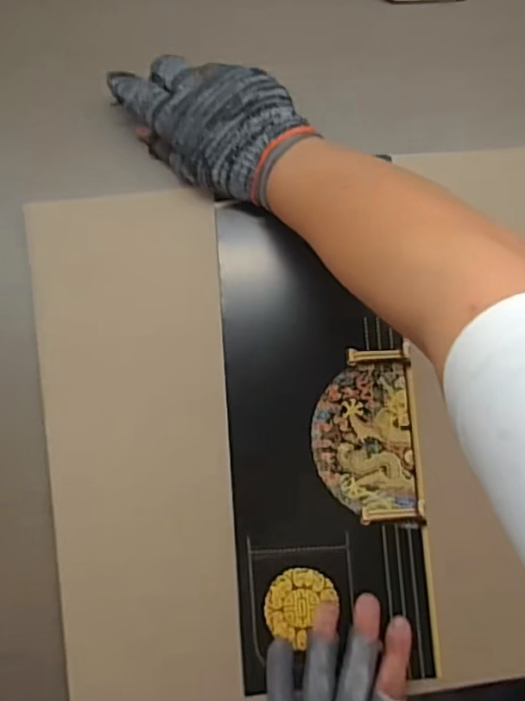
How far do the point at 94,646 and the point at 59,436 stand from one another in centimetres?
15.2

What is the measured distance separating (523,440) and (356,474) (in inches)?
10.07

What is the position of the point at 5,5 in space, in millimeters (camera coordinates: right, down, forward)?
(-236, -317, 544)

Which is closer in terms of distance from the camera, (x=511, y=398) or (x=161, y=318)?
(x=511, y=398)

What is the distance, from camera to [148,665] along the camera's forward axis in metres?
0.469

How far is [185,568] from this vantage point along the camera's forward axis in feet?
1.621

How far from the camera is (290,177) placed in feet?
1.311

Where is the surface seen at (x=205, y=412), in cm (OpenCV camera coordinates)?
(-4.7, 5.0, 51.4)

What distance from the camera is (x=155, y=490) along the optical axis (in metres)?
0.497

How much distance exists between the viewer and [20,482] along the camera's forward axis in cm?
56.9

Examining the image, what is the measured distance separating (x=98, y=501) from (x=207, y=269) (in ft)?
0.652

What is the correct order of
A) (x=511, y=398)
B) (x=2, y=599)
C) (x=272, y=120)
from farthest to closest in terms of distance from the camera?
(x=2, y=599), (x=272, y=120), (x=511, y=398)

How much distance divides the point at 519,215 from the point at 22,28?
479 millimetres

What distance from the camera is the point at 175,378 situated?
50.5cm

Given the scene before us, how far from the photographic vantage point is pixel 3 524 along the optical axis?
1.824 feet

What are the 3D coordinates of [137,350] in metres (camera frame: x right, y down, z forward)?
(-0.099, -0.001, 0.492)

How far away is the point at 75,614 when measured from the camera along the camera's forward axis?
1.497 ft

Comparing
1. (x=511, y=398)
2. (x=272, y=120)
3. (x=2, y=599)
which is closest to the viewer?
(x=511, y=398)

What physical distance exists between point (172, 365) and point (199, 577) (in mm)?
168

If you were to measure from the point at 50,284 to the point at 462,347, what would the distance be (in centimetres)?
32.1

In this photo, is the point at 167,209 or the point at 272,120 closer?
the point at 272,120

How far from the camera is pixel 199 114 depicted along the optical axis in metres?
0.420

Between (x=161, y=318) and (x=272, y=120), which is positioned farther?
(x=161, y=318)
